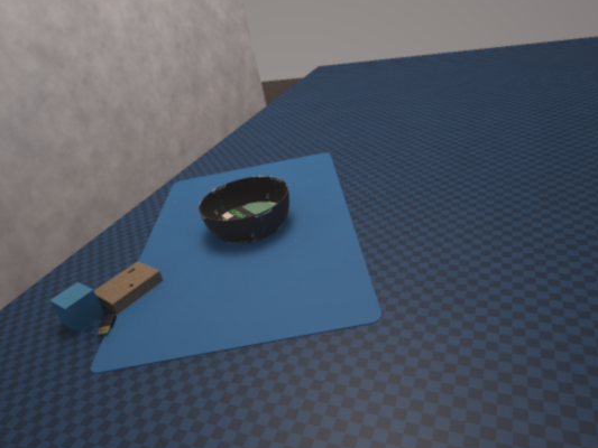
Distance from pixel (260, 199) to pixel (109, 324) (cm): 29 cm
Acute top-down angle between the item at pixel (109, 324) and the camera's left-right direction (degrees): 85 degrees
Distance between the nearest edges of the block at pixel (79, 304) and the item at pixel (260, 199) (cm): 17 cm
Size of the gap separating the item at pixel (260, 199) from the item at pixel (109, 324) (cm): 16 cm
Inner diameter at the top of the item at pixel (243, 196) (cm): 13 cm
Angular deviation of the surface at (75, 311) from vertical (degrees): 0 degrees
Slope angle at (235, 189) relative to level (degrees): 83 degrees
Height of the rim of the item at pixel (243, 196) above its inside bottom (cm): 4 cm
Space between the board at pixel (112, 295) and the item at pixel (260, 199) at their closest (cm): 9 cm
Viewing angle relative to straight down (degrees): 60 degrees
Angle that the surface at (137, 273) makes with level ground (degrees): 1 degree
